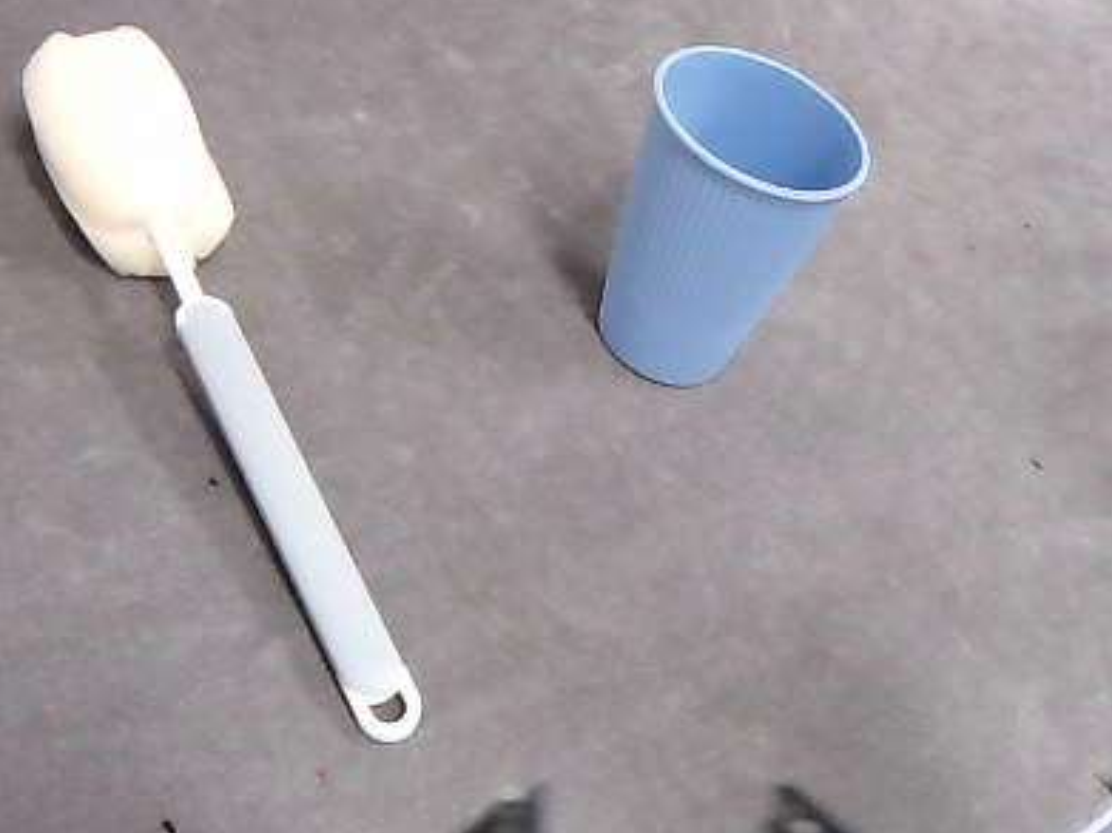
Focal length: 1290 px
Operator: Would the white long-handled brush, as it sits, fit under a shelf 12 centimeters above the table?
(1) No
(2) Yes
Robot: (2) Yes
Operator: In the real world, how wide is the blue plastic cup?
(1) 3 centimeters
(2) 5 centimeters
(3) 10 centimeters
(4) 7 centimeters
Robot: (4) 7 centimeters
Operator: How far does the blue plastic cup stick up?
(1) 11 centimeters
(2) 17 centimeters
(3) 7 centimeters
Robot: (1) 11 centimeters
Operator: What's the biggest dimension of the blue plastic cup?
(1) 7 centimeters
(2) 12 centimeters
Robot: (2) 12 centimeters
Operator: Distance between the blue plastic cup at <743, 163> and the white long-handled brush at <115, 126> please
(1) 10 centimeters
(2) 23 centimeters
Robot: (2) 23 centimeters
